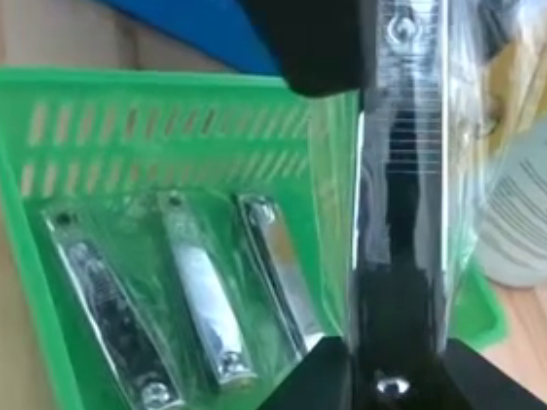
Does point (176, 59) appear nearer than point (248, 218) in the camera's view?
No

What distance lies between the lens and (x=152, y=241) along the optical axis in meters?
0.232

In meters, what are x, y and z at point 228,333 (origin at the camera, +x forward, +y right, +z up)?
(0.218, -0.015, -0.045)

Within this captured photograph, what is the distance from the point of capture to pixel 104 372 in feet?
0.647

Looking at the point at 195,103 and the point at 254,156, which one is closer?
the point at 195,103

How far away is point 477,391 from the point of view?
78 millimetres

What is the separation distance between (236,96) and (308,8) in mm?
141

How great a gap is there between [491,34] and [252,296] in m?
0.150

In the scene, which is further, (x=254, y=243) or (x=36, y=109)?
(x=254, y=243)

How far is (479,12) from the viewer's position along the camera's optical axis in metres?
0.108

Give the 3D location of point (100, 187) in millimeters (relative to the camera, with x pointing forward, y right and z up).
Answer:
(223, -58, 6)

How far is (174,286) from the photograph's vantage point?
0.226 meters

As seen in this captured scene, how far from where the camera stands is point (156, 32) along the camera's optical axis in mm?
295

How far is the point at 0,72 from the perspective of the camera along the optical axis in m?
0.175

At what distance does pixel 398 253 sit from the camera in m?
0.093

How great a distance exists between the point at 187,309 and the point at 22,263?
0.080 metres

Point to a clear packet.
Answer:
(401, 193)

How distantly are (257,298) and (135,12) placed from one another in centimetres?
13.8
